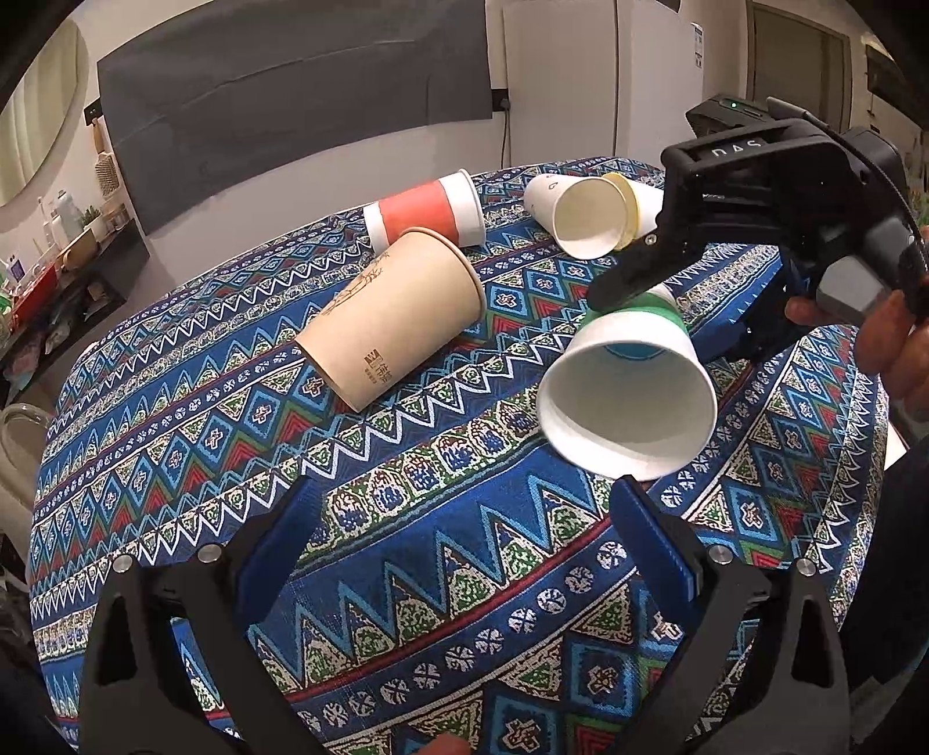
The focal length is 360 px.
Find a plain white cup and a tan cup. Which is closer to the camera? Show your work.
Plain white cup: pixel (582, 213), depth ≈ 26.7 cm
Tan cup: pixel (421, 292), depth ≈ 16.5 cm
Compare the depths: 16.5 < 26.7
Answer: tan cup
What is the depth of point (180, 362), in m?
0.23
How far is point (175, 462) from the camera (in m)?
0.17
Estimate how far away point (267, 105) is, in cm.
62.2
